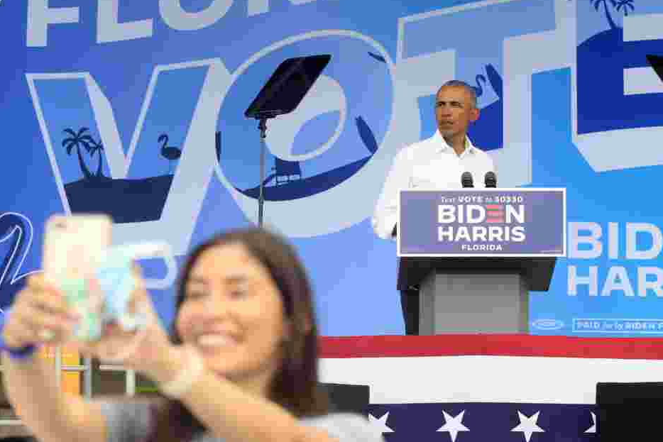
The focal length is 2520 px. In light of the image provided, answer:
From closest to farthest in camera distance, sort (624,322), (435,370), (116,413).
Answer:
1. (116,413)
2. (435,370)
3. (624,322)

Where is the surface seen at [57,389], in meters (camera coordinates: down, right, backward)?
(0.17, -0.28, -2.56)

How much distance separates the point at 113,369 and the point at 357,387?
331cm

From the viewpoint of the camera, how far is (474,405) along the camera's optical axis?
8.55 metres

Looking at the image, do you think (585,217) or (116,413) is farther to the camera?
(585,217)

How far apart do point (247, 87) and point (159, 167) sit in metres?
0.80

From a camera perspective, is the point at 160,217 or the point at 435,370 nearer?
the point at 435,370

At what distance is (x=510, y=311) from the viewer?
9444 mm

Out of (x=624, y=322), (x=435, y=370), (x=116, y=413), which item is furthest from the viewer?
(x=624, y=322)

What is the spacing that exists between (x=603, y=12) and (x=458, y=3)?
3.21 ft

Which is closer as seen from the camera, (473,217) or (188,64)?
(473,217)

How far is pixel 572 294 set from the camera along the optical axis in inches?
640

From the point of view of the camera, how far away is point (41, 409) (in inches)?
101

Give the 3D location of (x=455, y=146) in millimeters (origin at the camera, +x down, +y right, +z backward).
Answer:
(-332, 551, -11201)

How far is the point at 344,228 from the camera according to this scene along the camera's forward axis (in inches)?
656

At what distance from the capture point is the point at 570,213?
1645cm

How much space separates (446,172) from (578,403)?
2372 mm

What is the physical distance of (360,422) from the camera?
2834 mm

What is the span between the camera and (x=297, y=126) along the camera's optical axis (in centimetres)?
1691

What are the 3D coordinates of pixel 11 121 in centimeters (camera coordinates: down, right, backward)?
(-67, -216, -1694)

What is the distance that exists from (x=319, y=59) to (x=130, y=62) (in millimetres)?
1307

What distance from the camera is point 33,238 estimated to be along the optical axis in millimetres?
16663

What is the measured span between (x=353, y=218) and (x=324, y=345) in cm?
773
